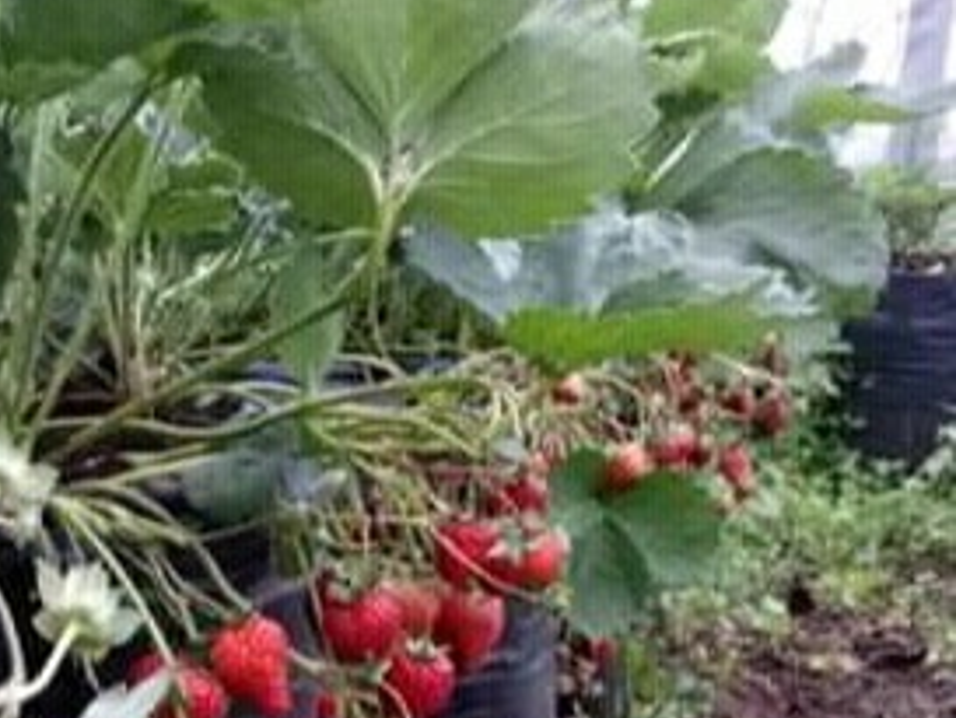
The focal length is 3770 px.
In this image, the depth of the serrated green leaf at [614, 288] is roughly 4.0 feet.
